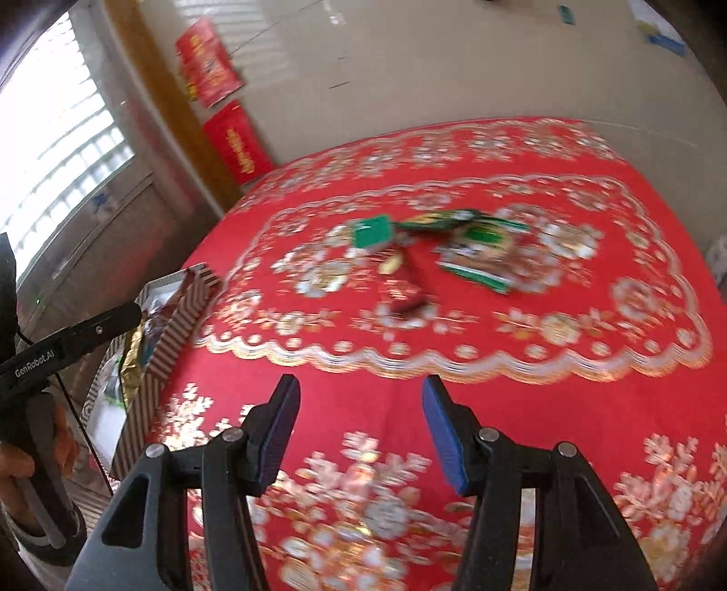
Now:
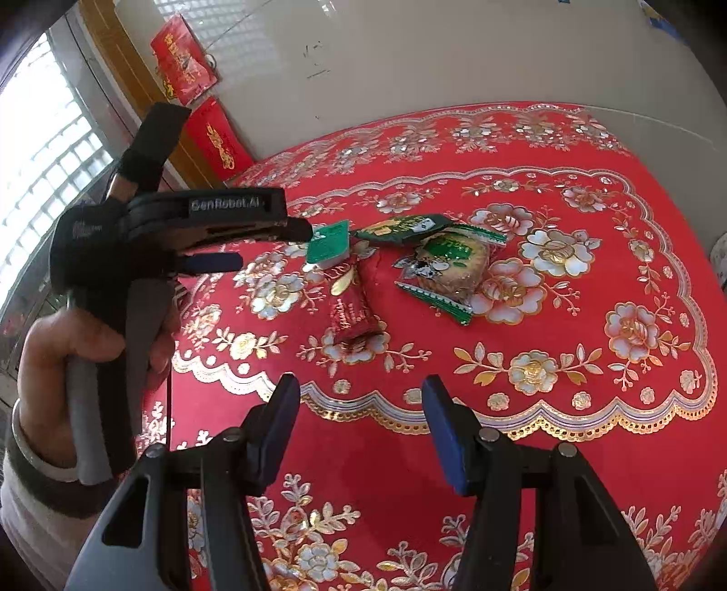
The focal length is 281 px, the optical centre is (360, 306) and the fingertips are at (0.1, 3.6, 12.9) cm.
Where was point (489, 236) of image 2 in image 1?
[514, 226]
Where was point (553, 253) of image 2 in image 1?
[566, 241]
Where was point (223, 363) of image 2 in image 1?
[269, 340]
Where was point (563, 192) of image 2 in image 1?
[570, 195]
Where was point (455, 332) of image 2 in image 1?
[494, 300]
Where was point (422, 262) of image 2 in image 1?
[462, 245]
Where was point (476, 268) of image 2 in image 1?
[507, 249]
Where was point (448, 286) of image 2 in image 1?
[486, 264]
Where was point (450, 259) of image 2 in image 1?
[486, 242]
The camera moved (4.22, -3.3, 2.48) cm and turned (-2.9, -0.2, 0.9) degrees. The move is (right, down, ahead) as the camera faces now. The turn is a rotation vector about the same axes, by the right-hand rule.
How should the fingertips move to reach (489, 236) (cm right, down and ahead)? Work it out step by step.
Match in image 1: (514, 226)
Lens distortion: too large to triangulate
Estimated depth ≈ 18.6 cm
Right of the camera ≈ 9.5 cm
Down from the camera ≈ -5.2 cm
Offset = (right, down, depth) - fingertips = (9.5, -5.2, 18.6) - (0.1, 3.6, 12.9) = (9.4, -8.8, 5.7) cm
Between the fingers? no
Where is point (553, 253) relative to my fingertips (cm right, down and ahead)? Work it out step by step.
Match in image 1: (566, 241)
Lens distortion: too large to triangulate
Estimated depth ≈ 17.7 cm
Right of the camera ≈ 15.0 cm
Down from the camera ≈ -4.2 cm
Offset = (right, down, depth) - fingertips = (15.0, -4.2, 17.7) - (0.1, 3.6, 12.9) = (14.9, -7.8, 4.8) cm
Between the fingers? no
